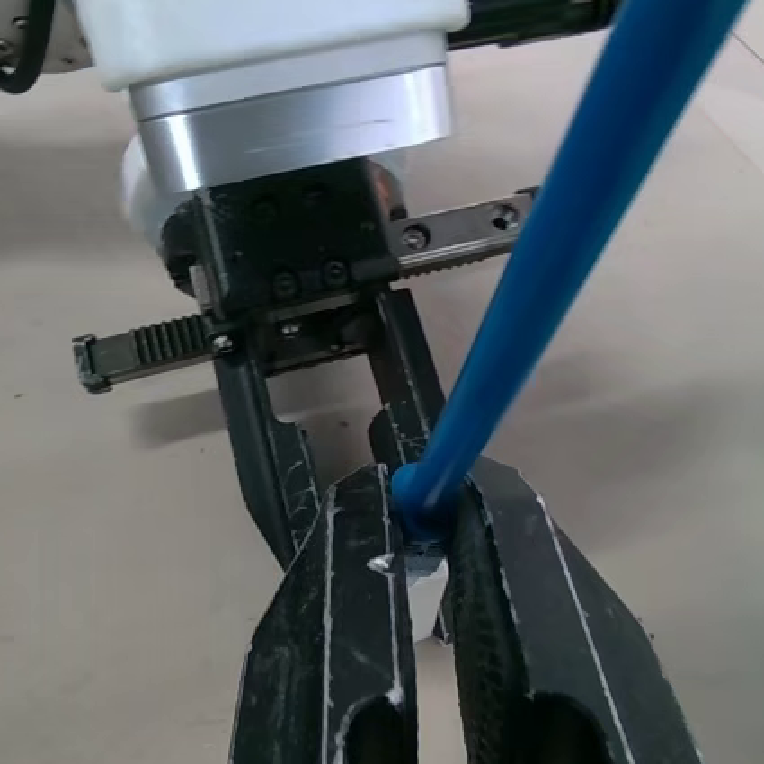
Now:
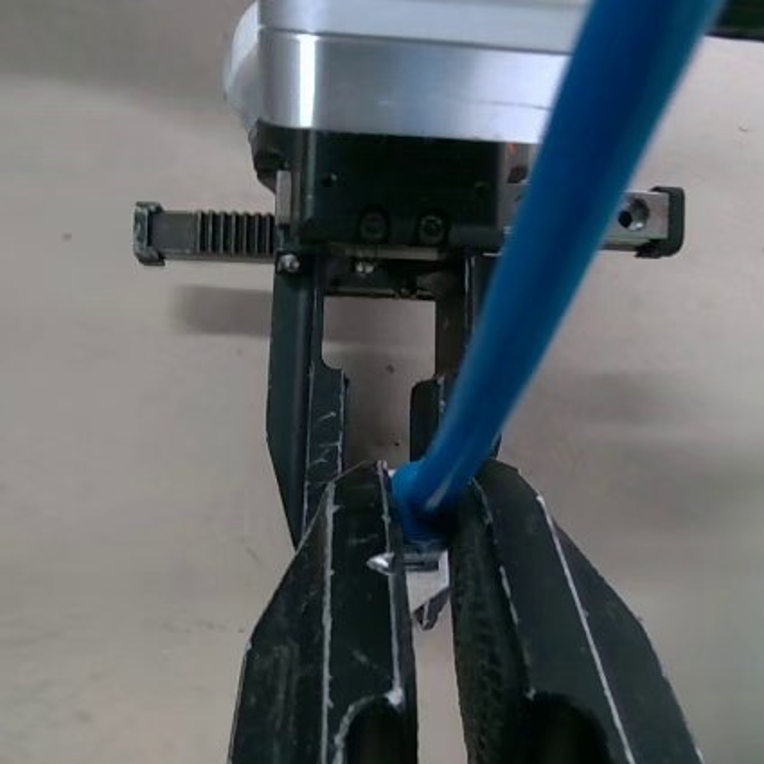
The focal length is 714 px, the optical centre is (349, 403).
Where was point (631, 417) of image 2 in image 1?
[573, 397]
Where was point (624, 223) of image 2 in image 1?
[501, 226]
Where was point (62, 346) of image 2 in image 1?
[38, 492]
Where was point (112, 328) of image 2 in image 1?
[80, 463]
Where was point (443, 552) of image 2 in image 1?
on the gripper
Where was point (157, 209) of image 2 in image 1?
[92, 339]
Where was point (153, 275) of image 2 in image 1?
[105, 404]
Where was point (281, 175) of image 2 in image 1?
[194, 270]
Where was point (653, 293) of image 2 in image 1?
hidden
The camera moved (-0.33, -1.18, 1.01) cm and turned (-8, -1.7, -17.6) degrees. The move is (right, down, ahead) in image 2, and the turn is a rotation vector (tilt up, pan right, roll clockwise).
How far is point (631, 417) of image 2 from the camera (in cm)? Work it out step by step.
Match in image 1: (573, 397)
Lens distortion: small
Without the rotation = (573, 397) rotated by (8, 1.7, 17.6) degrees = (604, 370)
Shift in y = 370 - 417 = -47 px
Pixels from centre = 370 - 403 = -33 px
Depth = (focal length · move down - pixels from centre · move ahead) / shift = (714 · (-1.18) - (-33) · 1.01) / (-47) = (-842.52 - (-33.33)) / (-47) = -809.19 / (-47) = 17.2 cm
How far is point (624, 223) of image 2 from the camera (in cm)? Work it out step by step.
Match in image 1: (501, 226)
Lens distortion: small
Without the rotation = (501, 226) rotated by (8, 1.7, 17.6) degrees = (594, 177)
Shift in y = 177 - 223 = -46 px
Pixels from centre = 177 - 403 = -226 px
Depth = (focal length · move down - pixels from centre · move ahead) / shift = (714 · (-1.18) - (-226) · 1.01) / (-46) = (-842.52 - (-228.26)) / (-46) = -614.26 / (-46) = 13.4 cm
